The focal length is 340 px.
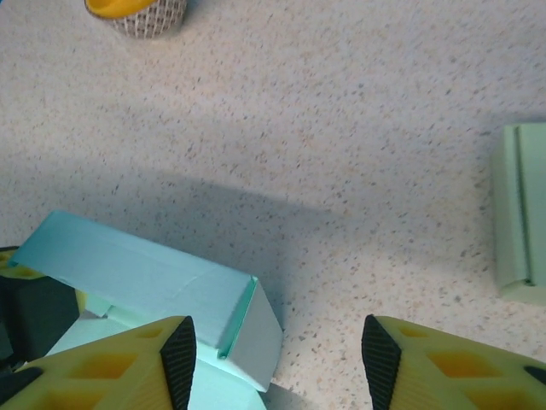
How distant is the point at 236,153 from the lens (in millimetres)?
311

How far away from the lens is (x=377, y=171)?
0.268 meters

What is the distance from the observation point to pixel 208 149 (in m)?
0.322

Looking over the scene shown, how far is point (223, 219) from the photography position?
0.292m

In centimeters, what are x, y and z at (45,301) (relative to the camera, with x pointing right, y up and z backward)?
(-13.4, -5.5, -19.4)

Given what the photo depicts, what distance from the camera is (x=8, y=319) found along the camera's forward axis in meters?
0.184

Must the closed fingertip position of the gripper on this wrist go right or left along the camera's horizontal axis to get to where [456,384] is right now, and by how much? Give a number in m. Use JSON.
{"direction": "right", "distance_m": 0.030}

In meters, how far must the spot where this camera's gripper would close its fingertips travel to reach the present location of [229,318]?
0.072

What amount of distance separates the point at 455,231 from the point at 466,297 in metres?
0.046

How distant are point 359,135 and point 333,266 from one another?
0.113 meters

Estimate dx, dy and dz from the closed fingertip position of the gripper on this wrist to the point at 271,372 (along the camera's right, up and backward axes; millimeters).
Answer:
(-3, -80, -139)

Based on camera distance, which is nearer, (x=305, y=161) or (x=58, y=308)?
(x=58, y=308)

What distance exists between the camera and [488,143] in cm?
25.1

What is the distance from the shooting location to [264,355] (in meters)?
0.210

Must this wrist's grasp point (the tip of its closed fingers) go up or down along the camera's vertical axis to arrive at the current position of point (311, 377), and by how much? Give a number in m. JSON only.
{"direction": "down", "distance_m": 0.083}

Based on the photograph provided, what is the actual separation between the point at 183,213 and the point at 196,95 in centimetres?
13.1

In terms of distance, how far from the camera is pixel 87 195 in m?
0.346

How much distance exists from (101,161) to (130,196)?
64 millimetres

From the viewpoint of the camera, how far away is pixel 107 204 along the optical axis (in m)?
0.334

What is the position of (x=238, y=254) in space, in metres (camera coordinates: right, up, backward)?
(-0.030, -0.038, -0.278)

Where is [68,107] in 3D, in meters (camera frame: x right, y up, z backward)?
(-0.249, 0.123, -0.401)

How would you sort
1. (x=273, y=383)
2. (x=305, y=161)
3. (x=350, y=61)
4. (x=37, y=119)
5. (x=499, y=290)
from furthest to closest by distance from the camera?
(x=37, y=119) → (x=350, y=61) → (x=305, y=161) → (x=273, y=383) → (x=499, y=290)

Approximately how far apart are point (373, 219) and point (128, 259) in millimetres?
174

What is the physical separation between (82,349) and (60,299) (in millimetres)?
165

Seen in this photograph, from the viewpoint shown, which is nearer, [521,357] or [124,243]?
[521,357]

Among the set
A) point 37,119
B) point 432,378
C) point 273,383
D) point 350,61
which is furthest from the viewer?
point 37,119

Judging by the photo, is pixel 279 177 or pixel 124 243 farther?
pixel 279 177
